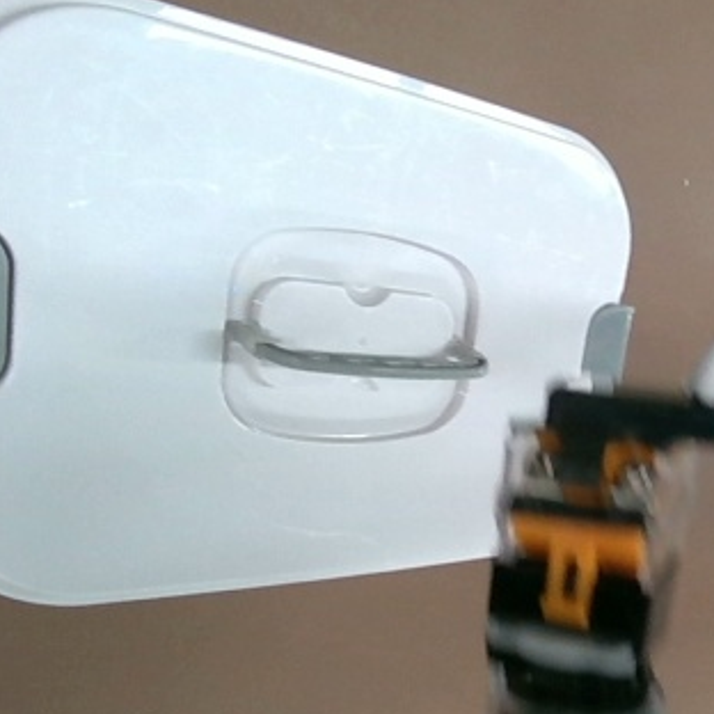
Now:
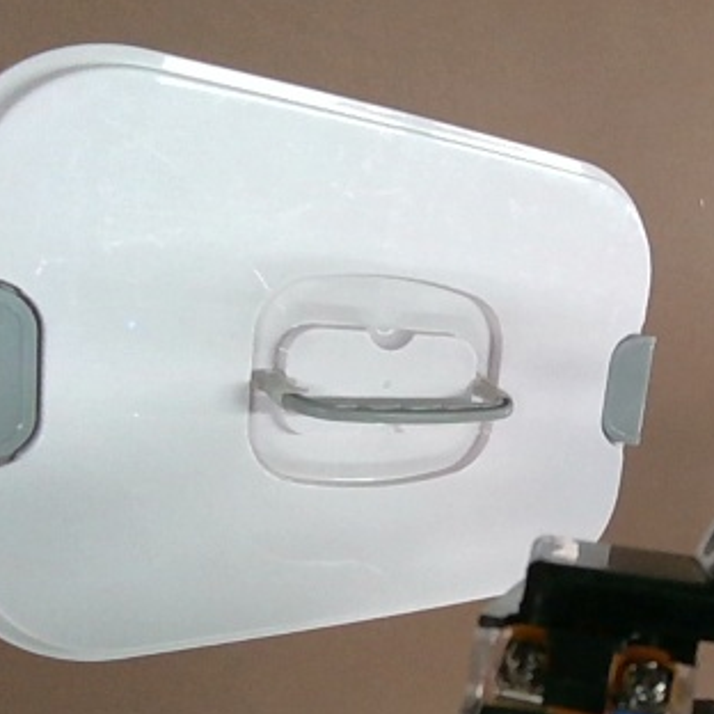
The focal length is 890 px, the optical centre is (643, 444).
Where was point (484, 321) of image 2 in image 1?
[461, 283]
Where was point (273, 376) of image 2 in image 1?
[247, 326]
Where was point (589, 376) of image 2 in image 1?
[565, 342]
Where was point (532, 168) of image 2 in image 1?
[512, 131]
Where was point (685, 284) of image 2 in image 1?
[668, 263]
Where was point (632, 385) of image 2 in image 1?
[609, 354]
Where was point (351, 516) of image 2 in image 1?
[324, 471]
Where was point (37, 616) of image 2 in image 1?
[5, 556]
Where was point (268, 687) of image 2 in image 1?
[241, 650]
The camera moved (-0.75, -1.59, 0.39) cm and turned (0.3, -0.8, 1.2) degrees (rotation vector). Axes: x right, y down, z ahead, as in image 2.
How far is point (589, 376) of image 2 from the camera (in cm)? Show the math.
In image 1: (565, 342)
Lens distortion: small
Without the rotation = (565, 342) rotated by (-0.3, 0.8, -1.2) degrees = (575, 348)
Disparity in y = 348 - 376 = -28 px
Pixels from centre = 348 - 444 = -96 px
Depth = (focal length * move down - pixels from centre * move ahead) / disparity = (890 * (-1.59) - (-96) * 0.39) / (-28) = (-1415.1 - (-37.44)) / (-28) = -1377.66 / (-28) = 49.2 cm
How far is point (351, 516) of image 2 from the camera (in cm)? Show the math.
In image 1: (324, 471)
Lens distortion: small
Without the rotation = (324, 471) rotated by (-0.3, 0.8, -1.2) degrees = (339, 482)
Disparity in y = 482 - 516 = -34 px
Pixels from centre = 482 - 444 = 38 px
Depth = (focal length * move down - pixels from centre * move ahead) / disparity = (890 * (-1.59) - 38 * 0.39) / (-34) = (-1415.1 - 14.82) / (-34) = -1429.92 / (-34) = 42.1 cm
